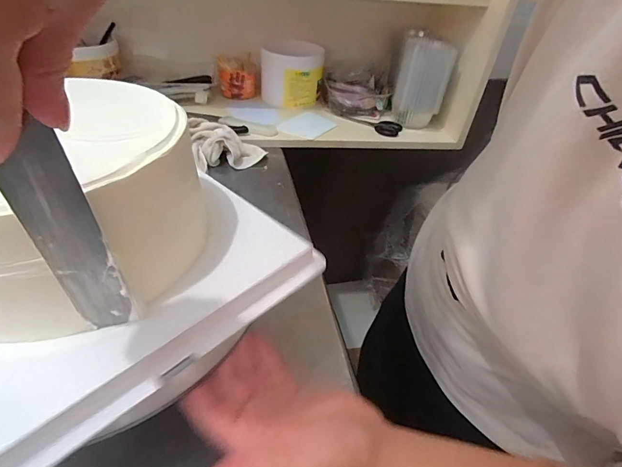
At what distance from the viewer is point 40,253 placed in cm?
19.2

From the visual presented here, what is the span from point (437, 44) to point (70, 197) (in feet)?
2.73

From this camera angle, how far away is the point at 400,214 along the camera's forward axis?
48.02 inches

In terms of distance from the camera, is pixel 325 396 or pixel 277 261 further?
pixel 277 261

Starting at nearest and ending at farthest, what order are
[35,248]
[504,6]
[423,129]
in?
[35,248] → [504,6] → [423,129]

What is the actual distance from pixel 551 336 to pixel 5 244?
0.34 metres

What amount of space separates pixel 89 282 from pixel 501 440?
410 mm

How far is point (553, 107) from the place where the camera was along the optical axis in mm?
215

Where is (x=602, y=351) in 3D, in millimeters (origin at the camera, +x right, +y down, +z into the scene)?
(170, 68, 222)

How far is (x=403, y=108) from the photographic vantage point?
0.82 metres

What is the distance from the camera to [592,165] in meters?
0.21

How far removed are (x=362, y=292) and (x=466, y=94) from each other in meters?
0.87

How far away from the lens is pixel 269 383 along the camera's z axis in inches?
10.67

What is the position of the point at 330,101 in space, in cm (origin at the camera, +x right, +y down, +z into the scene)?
(4.5, -30.5, 87.1)

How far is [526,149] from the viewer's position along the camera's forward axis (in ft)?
0.79

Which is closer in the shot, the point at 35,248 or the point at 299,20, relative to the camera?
the point at 35,248

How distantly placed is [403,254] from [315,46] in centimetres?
68.2

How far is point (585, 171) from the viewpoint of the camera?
210mm

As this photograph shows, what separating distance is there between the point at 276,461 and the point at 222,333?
0.09 metres

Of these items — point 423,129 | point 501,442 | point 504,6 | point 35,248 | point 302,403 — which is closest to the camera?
point 35,248

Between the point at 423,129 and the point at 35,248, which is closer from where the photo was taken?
the point at 35,248

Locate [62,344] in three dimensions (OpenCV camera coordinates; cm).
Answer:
(-15.2, 6.8, 22.7)

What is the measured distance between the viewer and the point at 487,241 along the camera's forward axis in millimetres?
298
